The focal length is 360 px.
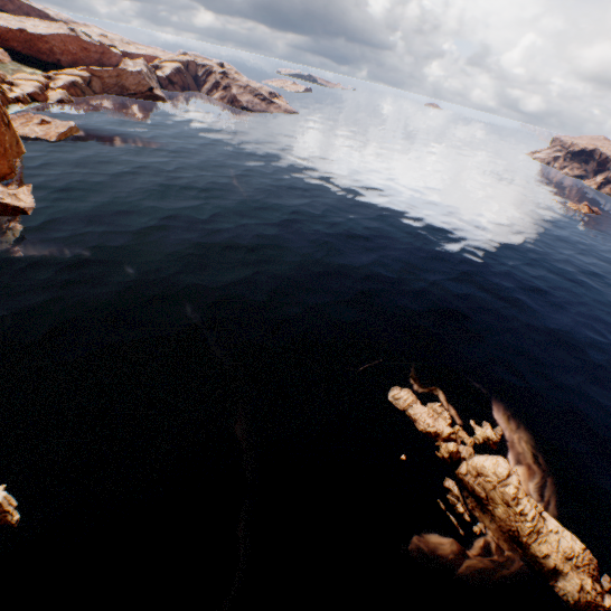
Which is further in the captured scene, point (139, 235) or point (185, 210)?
point (185, 210)

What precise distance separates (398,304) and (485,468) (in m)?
21.4

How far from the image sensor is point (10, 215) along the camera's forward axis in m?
42.1

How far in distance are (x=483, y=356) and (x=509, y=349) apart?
439cm

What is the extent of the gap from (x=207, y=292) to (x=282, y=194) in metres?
34.2

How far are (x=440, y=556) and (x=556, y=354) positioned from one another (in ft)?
99.4

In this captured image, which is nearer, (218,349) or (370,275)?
(218,349)

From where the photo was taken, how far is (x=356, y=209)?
66.5 meters

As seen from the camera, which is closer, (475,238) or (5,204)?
(5,204)

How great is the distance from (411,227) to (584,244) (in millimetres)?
43526

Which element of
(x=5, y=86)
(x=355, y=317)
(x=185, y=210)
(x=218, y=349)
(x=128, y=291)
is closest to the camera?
(x=218, y=349)

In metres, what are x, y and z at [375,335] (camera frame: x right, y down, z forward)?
(7.36, 3.07, 37.69)

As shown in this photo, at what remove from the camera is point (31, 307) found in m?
31.4

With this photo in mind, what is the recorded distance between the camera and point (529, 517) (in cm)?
2291

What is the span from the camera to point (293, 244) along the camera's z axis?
50.4 metres

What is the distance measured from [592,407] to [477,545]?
72.1 feet

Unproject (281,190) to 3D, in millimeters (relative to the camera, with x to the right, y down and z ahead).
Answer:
(-4516, -21639, 66751)

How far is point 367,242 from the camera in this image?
55921mm

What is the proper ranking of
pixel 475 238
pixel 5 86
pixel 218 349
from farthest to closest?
pixel 5 86, pixel 475 238, pixel 218 349

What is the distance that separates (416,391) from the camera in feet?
106

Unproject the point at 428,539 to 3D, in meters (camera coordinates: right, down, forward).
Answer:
(7.59, 14.47, 22.52)

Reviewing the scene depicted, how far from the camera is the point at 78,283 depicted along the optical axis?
35006 millimetres

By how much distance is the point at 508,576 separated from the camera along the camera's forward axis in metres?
21.7
